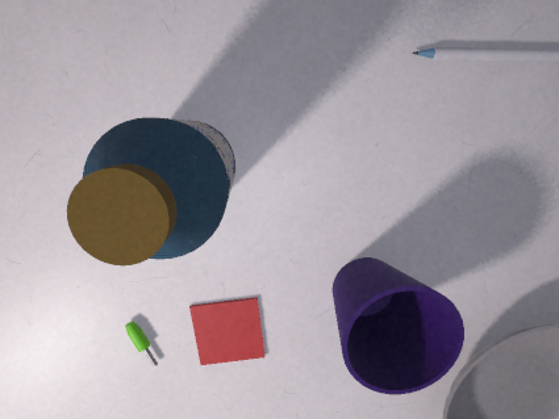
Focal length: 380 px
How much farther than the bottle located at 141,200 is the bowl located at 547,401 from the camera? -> I'd say 8.4 inches.
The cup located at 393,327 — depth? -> I'd say 10.7 inches.
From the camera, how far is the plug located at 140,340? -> The camera is 10.9 inches from the plug located at 140,340.
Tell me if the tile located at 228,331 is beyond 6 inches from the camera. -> yes
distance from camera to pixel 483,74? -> I'd say 10.5 inches.
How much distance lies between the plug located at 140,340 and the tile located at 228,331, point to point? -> Roughly 2.6 inches in a straight line.
